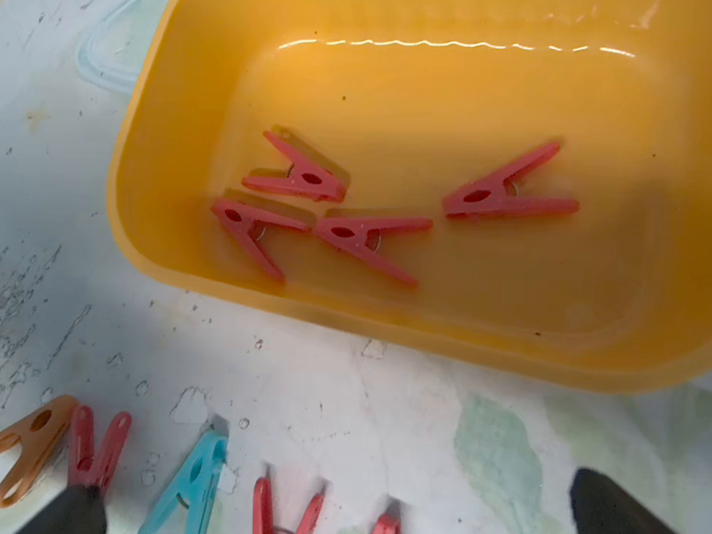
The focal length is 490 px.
If the robot shifts sideways to the camera's left, does it go toward or away from the red clothespin near (492, 195)?
Answer: away from
Would pushing the red clothespin near (492, 195) toward the gripper mean moving it leftward in the camera's view?
Answer: yes
